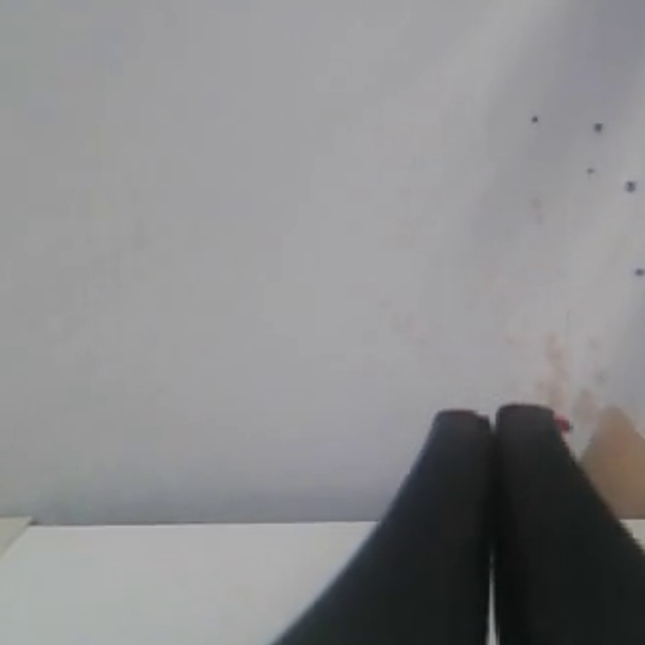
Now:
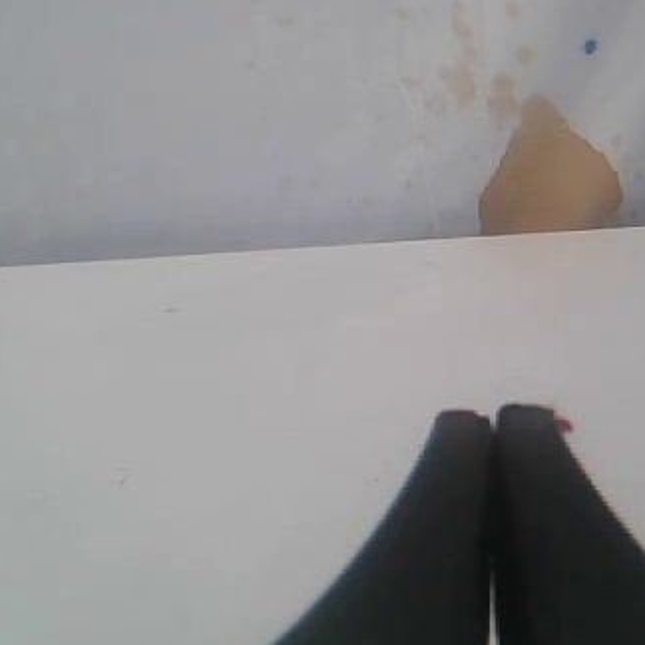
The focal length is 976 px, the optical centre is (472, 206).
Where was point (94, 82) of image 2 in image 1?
[271, 386]
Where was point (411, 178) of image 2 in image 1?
hidden
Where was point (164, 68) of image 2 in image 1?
[324, 378]
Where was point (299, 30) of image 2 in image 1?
[429, 354]
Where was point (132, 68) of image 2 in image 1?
[300, 377]
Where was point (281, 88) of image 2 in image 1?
[412, 394]
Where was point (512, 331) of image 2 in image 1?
hidden
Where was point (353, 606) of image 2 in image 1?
on the gripper
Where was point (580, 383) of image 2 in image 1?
out of view
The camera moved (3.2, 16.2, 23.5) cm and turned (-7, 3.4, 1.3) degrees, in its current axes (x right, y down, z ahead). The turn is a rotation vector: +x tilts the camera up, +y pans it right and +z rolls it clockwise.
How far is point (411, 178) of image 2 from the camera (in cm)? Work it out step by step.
Same point in image 1: hidden, so can't triangulate
Depth ≈ 80.1 cm
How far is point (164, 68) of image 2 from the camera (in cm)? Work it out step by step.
Same point in image 1: (324, 378)
Lens distortion: small
Without the rotation = (324, 378) rotated by (7, -3.4, -1.3) degrees = (269, 262)
Disparity in y = 262 - 68 = 194 px
Pixels from centre = 262 - 206 = 56 px
Depth = (focal length · move down - pixels from centre · move ahead) / disparity = (976 · 16.2 - 56 · 23.5) / 194 = (15811.2 - 1316) / 194 = 14495.2 / 194 = 74.7 cm
